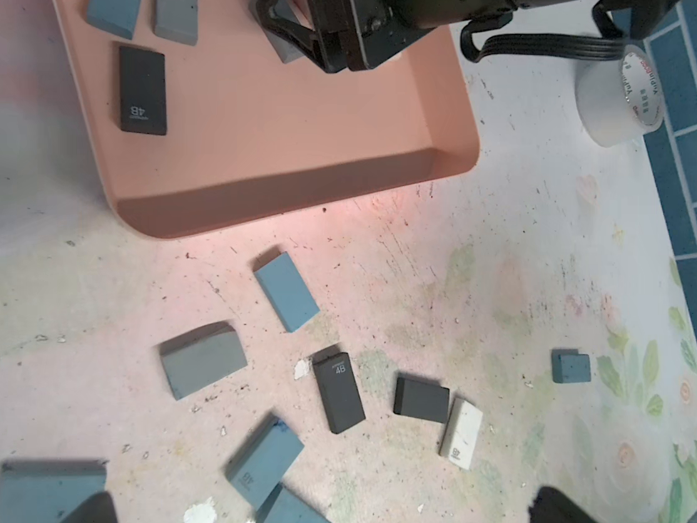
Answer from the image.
Which is it in the photo: is the black eraser at (422, 398) up or down from the blue eraser at (114, 4)?
A) down B) up
Answer: A
Given the location of the dark eraser at (143, 64), what camera-frame translation (left/right, up/down, forward/back) would bring the black eraser at (422, 398) to it?
A) 18.1 centimeters to the left, 20.5 centimeters down, 6.5 centimeters back B) 18.1 centimeters to the right, 20.5 centimeters down, 6.5 centimeters back C) 18.1 centimeters to the left, 20.5 centimeters up, 6.5 centimeters back D) 18.1 centimeters to the right, 20.5 centimeters up, 6.5 centimeters back
Answer: C
Toward the blue eraser at (114, 4): must the black eraser at (422, 398) shift left or right in the frame?
A) left B) right
Answer: A
